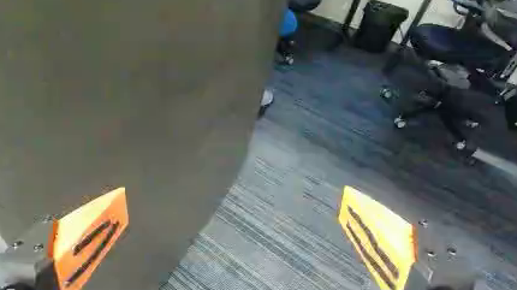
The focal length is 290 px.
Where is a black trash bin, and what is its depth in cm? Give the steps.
Location: (380, 24)
Endpoints: (360, 21), (394, 33)
Size in pixels = √((394 − 360)² + (33 − 21)²) = 36 px
Physical size ≈ 32.6 cm
Distance = focal length × physical size / size in pixels = 290 × 32.6 / 36 = 262.6 cm
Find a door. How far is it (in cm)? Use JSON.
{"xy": [110, 11], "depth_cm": 28.7}
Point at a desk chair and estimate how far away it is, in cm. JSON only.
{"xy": [462, 45], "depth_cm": 160.0}
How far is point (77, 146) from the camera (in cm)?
32.8
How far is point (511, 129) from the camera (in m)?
2.035
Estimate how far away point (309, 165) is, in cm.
146.8
